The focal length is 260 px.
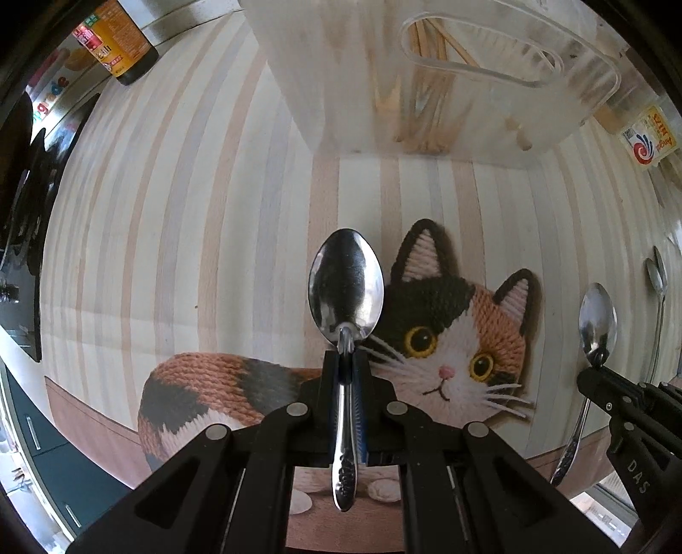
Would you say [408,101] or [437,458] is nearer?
[437,458]

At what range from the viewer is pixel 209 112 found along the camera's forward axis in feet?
0.476

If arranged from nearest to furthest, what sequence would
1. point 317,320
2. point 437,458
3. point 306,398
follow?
point 437,458 → point 306,398 → point 317,320

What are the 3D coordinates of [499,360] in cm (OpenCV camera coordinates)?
(8.7, 3.9, 12.3)

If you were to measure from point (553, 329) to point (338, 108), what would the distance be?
0.169 metres

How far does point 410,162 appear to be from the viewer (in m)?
0.134

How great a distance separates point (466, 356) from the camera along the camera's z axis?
124 mm

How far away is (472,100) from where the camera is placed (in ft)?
0.255

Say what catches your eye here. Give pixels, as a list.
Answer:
- clear plastic holder [426,77]

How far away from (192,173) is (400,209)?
0.136 m

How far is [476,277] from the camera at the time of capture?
0.418ft

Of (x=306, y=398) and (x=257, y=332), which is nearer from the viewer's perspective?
(x=306, y=398)

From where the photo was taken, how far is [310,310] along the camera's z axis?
12.5cm

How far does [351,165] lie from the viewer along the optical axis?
0.443ft

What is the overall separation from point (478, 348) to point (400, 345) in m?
0.043

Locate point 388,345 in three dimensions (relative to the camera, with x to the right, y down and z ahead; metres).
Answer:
(0.022, 0.028, 0.127)

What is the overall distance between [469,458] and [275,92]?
22.1cm

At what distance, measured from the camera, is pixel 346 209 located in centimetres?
13.3
